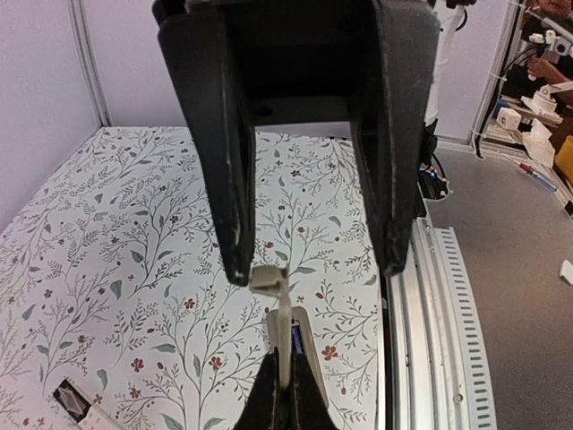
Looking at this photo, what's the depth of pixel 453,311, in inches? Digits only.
14.0
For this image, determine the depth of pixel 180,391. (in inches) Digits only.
11.2
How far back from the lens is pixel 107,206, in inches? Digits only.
19.6
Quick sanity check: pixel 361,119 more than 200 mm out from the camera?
No.
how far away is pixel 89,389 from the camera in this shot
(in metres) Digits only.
0.270
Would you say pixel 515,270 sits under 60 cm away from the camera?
Yes.
